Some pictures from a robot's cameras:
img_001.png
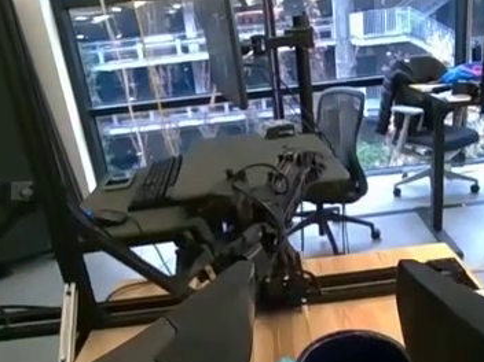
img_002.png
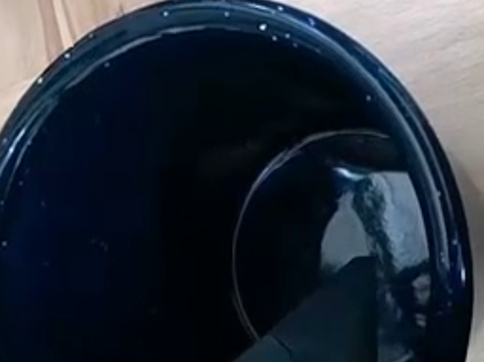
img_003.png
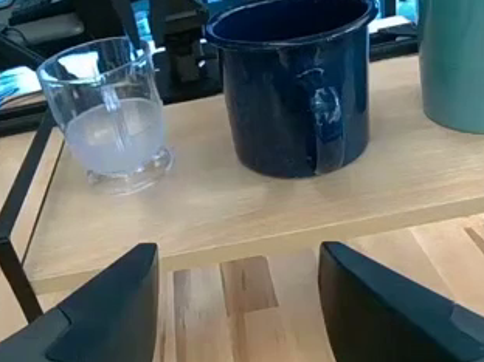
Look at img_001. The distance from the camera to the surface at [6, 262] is 320 centimeters.
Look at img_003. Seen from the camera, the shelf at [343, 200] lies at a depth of 29 centimeters.
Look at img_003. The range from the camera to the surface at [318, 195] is 30 centimeters.
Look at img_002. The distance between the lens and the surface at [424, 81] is 19 centimeters.
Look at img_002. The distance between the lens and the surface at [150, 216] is 16 centimeters.
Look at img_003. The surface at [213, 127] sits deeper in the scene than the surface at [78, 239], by 10 centimeters.
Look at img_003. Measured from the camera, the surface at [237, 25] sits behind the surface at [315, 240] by 5 centimeters.
